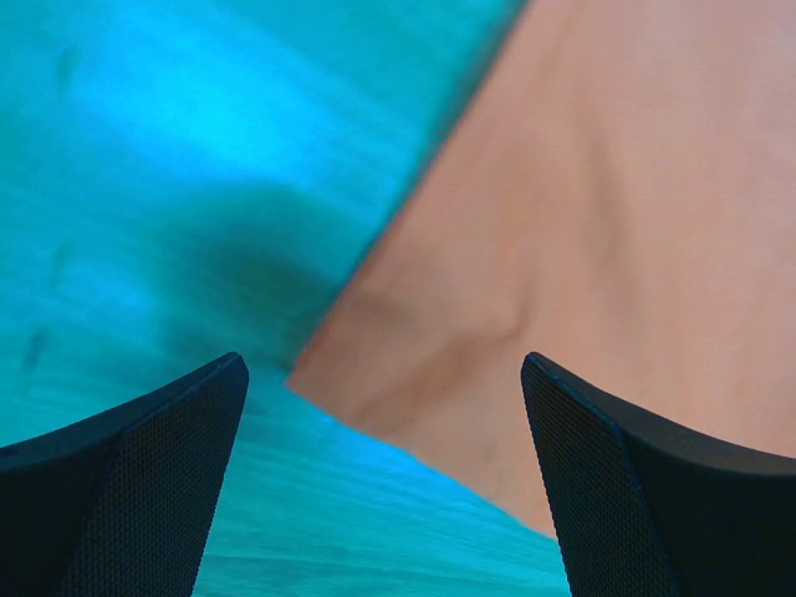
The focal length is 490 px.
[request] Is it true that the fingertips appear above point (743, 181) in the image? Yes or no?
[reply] no
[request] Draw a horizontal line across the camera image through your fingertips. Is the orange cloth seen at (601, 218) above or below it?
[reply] above
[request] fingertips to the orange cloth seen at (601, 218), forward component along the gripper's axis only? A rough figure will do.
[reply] 8 centimeters
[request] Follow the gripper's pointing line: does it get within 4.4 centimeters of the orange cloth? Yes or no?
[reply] no
